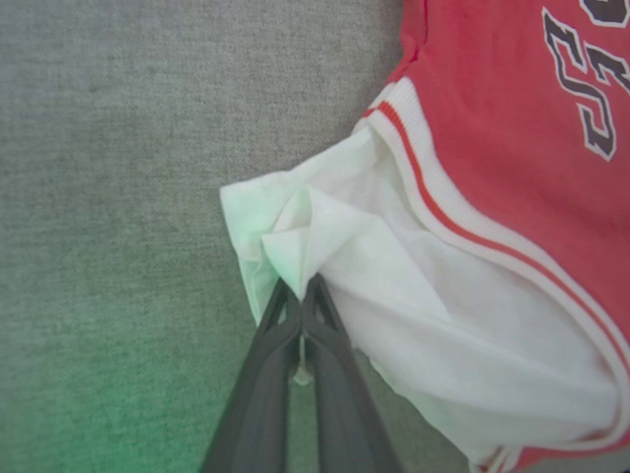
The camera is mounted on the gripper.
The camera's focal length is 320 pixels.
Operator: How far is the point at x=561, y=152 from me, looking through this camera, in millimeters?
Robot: 138 millimeters
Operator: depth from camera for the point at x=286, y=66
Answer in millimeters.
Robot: 99 millimeters
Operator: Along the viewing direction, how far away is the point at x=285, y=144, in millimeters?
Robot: 95 millimeters
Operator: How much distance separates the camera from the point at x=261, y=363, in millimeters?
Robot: 66 millimeters
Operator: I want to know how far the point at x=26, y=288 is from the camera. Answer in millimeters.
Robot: 77 millimeters
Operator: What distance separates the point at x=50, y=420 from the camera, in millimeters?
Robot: 76 millimeters
